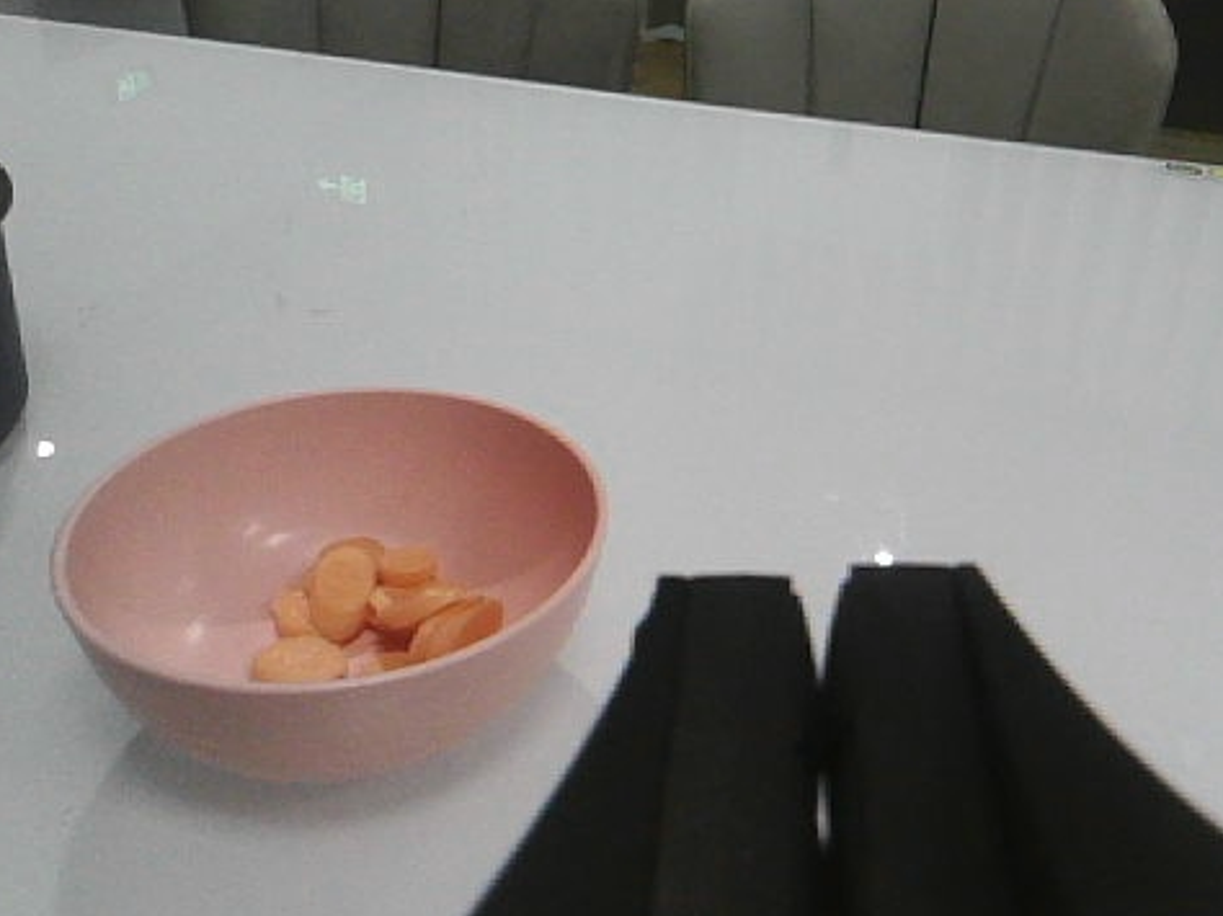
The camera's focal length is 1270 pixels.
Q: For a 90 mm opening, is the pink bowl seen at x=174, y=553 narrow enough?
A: no
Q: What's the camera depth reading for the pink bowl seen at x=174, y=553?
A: about 347 mm
